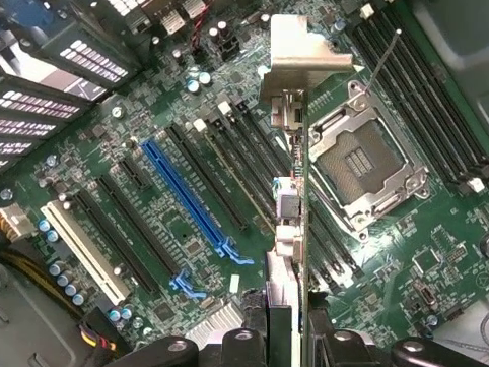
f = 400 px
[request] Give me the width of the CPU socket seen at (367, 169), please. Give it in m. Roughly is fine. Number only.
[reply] 0.08
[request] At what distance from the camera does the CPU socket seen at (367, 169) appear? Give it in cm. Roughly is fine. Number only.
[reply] 29
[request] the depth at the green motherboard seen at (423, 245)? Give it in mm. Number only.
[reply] 300
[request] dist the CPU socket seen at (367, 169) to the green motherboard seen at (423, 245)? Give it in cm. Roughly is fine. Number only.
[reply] 7
